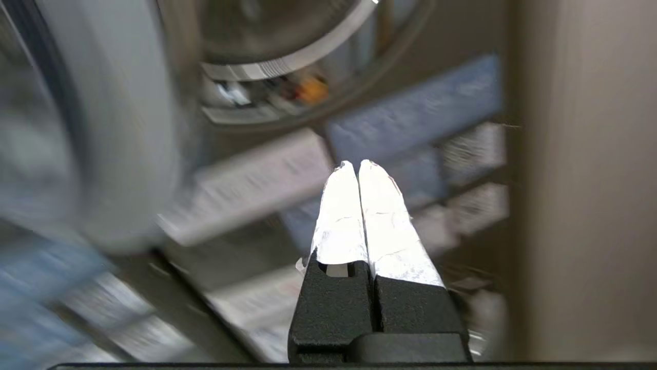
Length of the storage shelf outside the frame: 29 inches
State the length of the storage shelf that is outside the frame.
29 inches
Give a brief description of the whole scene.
A gripper with two white-tipped fingers and black bases points into a blurry, cluttered scene. Behind it are blue and white box-like items with dark markings, along with large rounded grey shapes on the left and at the top. A plain greyish-beige surface fills the right side.
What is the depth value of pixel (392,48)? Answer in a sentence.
It's roughly 0.462 meters from the lens.
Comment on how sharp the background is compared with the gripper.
The background is heavily blurred, while the gripper is much sharper.
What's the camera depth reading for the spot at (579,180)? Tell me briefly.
Estimated at 0.687 meters.
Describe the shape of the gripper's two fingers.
They are long and narrow, tapering toward their tips.
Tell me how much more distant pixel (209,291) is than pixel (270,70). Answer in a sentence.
It's 0.190 meters deeper.
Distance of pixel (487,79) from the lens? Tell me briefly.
About 0.531 meters.
